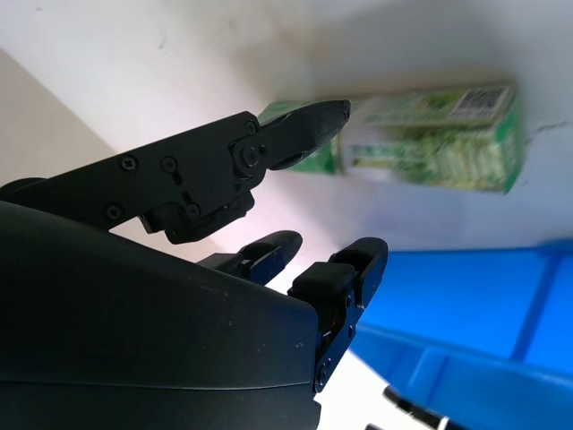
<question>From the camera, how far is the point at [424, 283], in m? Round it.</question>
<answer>Approx. 0.23 m</answer>
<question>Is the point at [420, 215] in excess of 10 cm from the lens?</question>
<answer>Yes</answer>
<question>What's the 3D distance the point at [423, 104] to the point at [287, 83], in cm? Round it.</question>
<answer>Approx. 9 cm</answer>
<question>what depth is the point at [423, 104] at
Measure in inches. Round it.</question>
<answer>Approx. 6 in</answer>
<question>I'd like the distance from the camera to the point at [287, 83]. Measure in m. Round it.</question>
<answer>Approx. 0.21 m</answer>
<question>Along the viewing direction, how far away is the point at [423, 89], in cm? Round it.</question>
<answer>Approx. 16 cm</answer>
